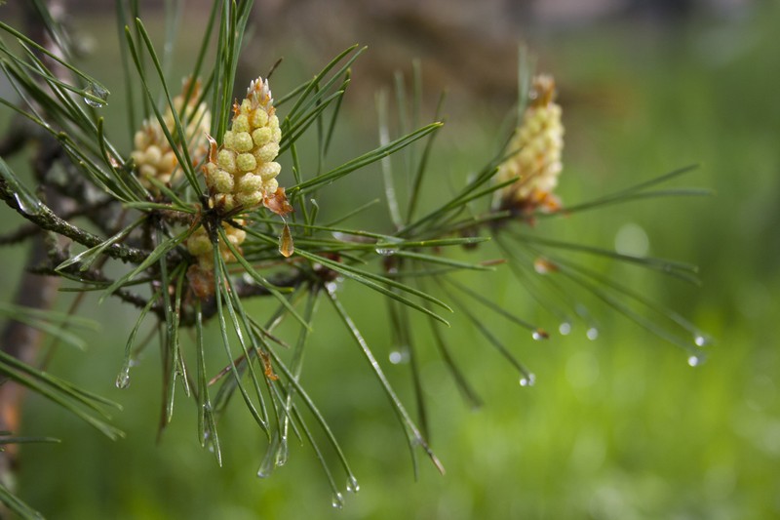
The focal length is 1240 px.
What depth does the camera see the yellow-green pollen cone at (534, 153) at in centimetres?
About 25.9 cm.
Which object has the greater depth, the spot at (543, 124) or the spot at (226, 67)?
The spot at (543, 124).
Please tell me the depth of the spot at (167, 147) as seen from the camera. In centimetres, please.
About 23.1 cm.
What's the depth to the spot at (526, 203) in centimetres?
About 26.3 cm.
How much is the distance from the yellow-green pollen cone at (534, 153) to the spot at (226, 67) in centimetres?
About 8.2 cm.
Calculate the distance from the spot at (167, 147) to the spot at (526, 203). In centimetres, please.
About 7.8 cm.
